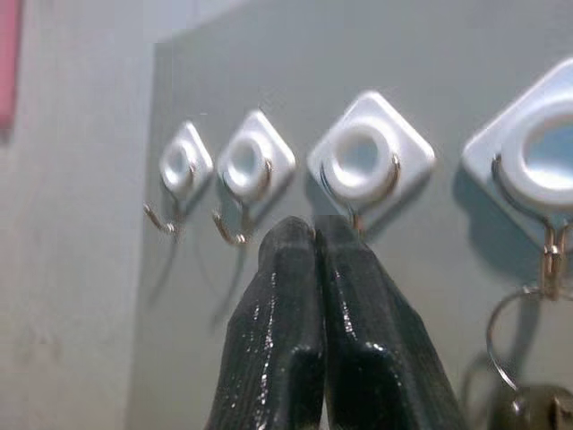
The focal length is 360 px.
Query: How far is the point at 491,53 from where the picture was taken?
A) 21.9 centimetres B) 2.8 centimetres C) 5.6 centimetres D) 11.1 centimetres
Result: D
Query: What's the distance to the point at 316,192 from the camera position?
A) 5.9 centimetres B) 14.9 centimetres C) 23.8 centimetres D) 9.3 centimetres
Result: B
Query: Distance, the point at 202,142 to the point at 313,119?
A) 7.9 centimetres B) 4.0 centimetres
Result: A
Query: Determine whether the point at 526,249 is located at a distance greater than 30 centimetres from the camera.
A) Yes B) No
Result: B
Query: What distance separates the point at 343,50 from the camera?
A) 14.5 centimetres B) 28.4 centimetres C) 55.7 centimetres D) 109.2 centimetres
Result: A
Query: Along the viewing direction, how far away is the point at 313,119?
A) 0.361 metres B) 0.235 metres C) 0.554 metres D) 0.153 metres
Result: D
